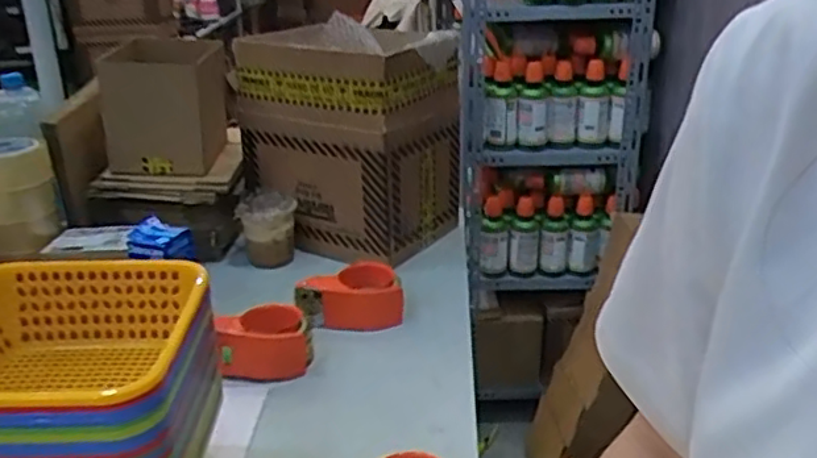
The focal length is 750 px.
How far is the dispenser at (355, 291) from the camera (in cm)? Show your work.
Edges: (294, 295), (404, 296)
True size ~ 15.0 cm
Size in the image = sqrt((404 - 294)**2 + (296 - 295)**2) = 110 px
Distance from the camera = focal length * true size / size in the image = 750 * 15.0 / 110 = 102.3 cm
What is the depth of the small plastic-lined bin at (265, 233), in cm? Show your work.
Edges: (265, 189), (265, 268)
True size ~ 12.8 cm
Size in the image = 268 - 189 = 79 px
Distance from the camera = focal length * true size / size in the image = 750 * 12.8 / 79 = 121.5 cm
